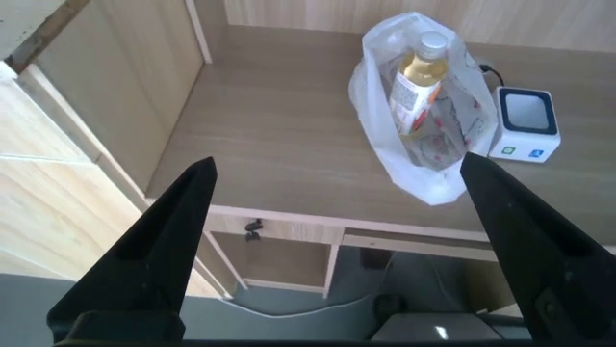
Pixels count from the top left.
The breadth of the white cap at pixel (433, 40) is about 34 mm.
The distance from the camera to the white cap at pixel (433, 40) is 414 mm.
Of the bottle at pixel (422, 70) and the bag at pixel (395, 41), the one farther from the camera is the bag.
